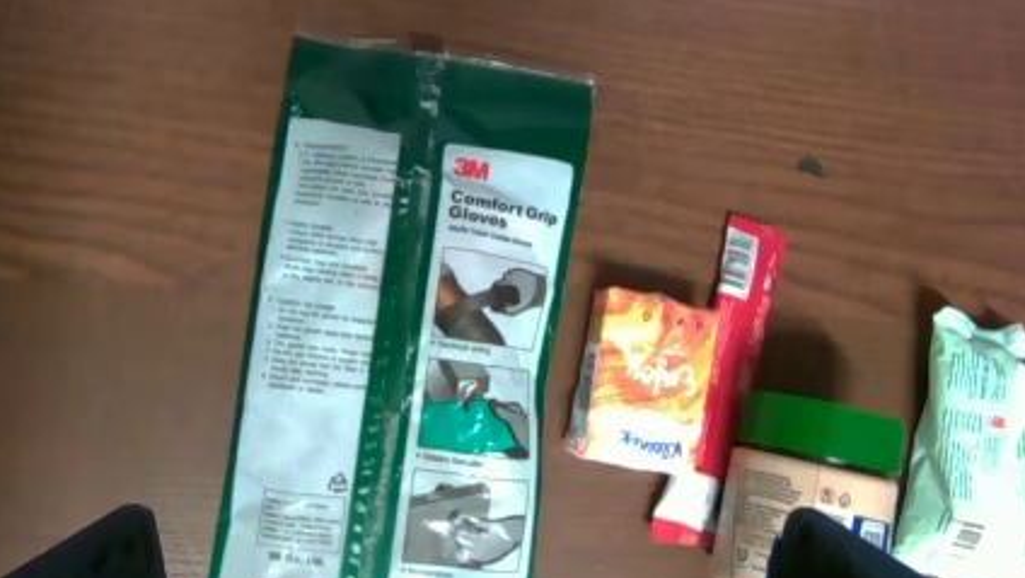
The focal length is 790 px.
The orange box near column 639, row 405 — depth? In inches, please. about 13.2 inches
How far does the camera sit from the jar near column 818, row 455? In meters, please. about 0.310 meters
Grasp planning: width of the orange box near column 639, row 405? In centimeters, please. about 5.4 centimeters
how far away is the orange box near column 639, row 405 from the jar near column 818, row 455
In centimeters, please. about 7.2 centimeters
